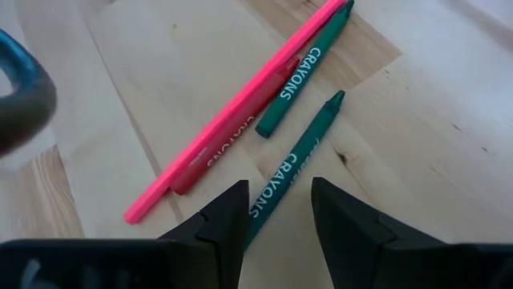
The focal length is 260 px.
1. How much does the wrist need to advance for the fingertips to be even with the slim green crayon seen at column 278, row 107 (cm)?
1.2 centimeters.
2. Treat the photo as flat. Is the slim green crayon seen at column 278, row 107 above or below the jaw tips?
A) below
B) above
B) above
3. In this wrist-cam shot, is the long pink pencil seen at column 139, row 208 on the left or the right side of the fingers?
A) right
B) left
B) left
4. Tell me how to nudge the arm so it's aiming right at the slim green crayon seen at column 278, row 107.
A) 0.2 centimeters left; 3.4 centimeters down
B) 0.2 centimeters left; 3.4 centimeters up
B) 0.2 centimeters left; 3.4 centimeters up
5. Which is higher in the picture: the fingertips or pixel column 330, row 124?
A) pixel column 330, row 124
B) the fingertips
A) pixel column 330, row 124
